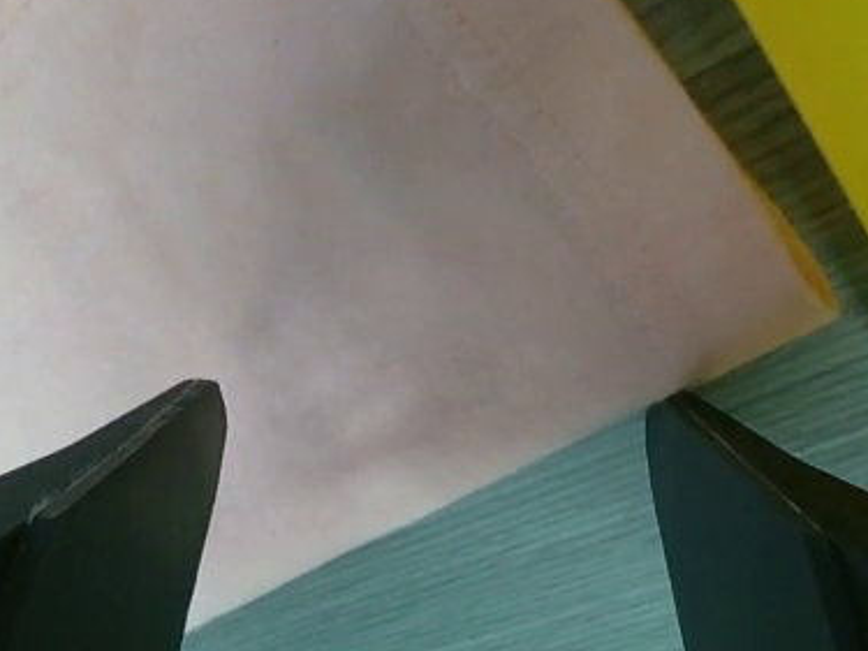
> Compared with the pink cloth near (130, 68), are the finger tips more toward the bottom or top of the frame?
bottom
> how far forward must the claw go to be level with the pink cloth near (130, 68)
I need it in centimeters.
4.3 cm
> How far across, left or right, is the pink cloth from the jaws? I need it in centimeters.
left by 5.0 cm
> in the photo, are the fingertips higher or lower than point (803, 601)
higher
